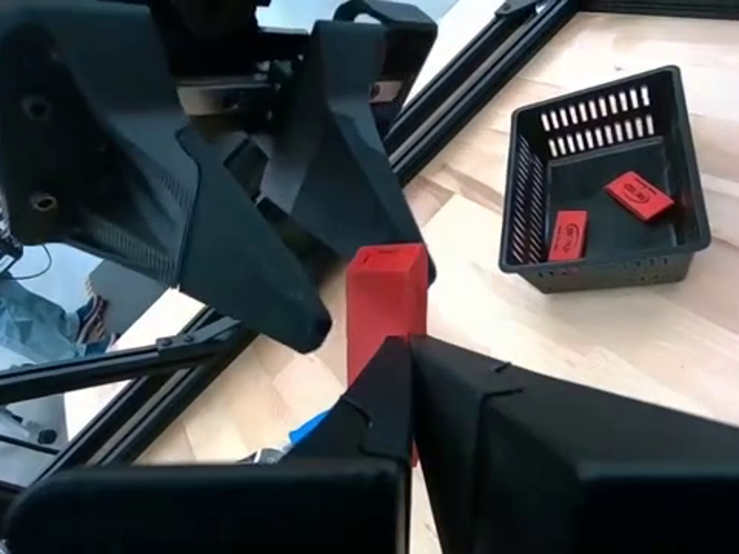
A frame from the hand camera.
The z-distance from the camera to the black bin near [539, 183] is 39 centimeters.
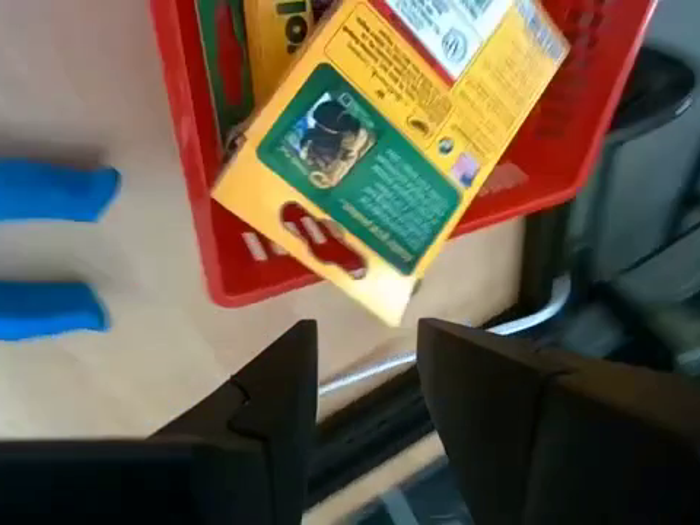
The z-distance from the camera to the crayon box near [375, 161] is 13 centimeters.
